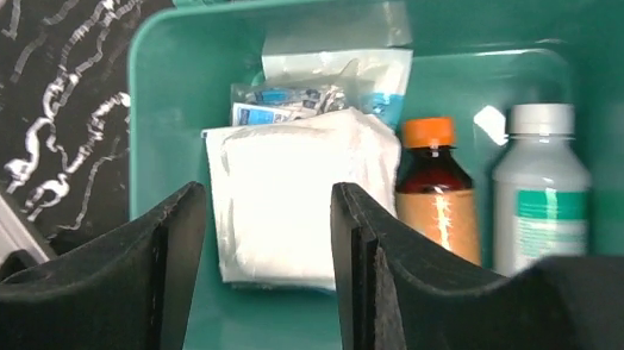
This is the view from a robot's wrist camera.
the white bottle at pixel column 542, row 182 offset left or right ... right by 13.3 centimetres
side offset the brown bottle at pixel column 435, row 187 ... right by 8.5 centimetres
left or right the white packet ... right
